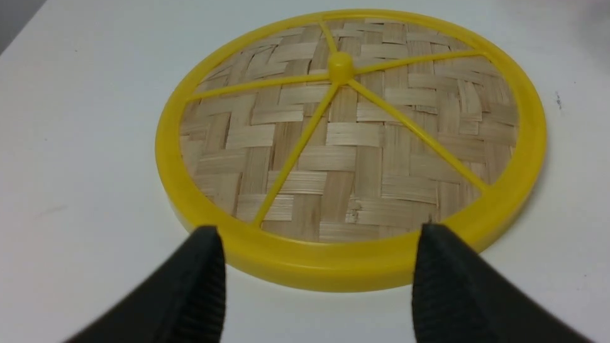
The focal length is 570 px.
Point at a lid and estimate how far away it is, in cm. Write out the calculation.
Location: (351, 131)
Opposite edges: (156, 150), (544, 150)
Size in the image = 544 - 156 = 388 px
Actual size ≈ 20.2 cm
Distance from the camera = focal length * actual size / size in the image = 570 * 20.2 / 388 = 29.7 cm
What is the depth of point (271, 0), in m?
0.44
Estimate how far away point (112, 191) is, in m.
0.31
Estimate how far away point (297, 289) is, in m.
0.26
